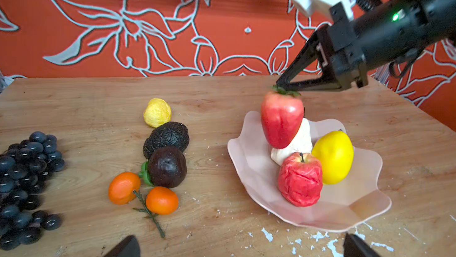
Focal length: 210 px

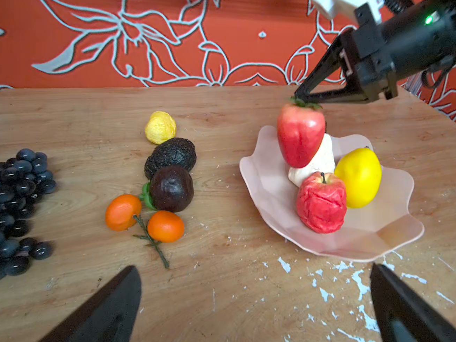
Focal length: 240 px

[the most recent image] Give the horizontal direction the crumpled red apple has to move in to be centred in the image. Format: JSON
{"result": "left"}
